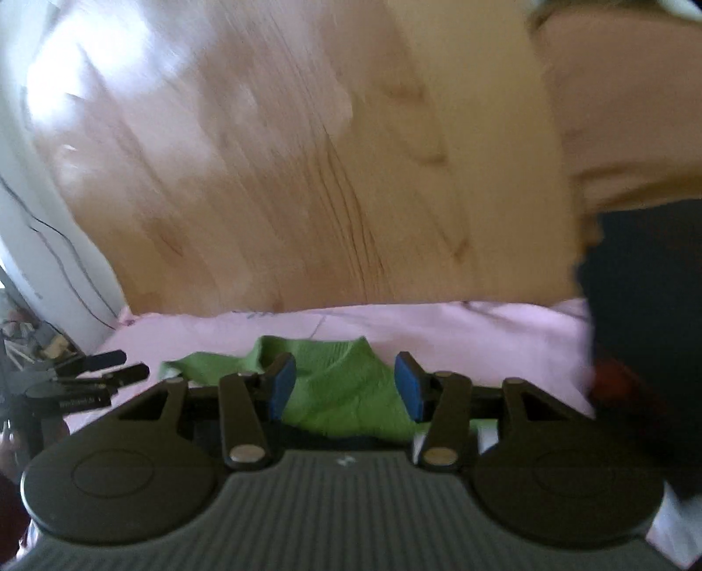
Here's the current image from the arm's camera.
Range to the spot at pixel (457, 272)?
249 mm.

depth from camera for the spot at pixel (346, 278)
298 mm.

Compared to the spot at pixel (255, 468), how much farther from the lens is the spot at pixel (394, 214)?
178 mm.

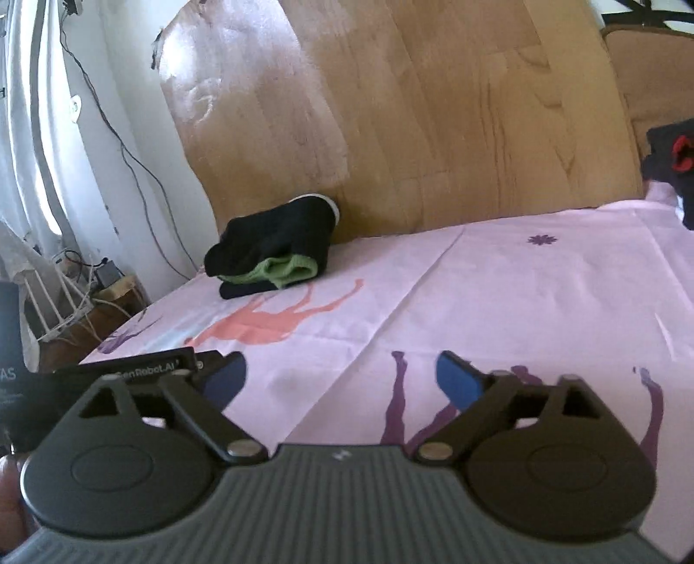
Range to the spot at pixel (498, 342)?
187 mm.

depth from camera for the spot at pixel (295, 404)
205 mm.

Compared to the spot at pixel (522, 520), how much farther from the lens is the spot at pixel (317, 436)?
131 mm.

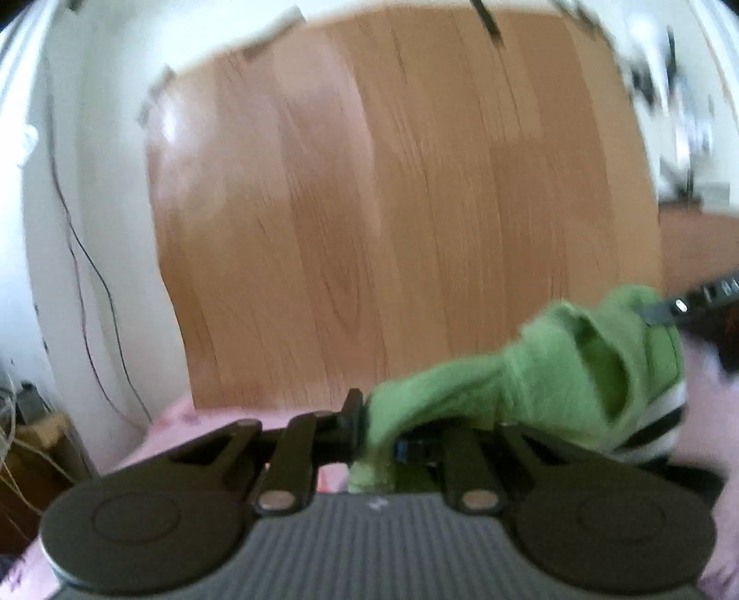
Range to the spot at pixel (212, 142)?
480 mm.

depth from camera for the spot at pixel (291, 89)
451 mm.

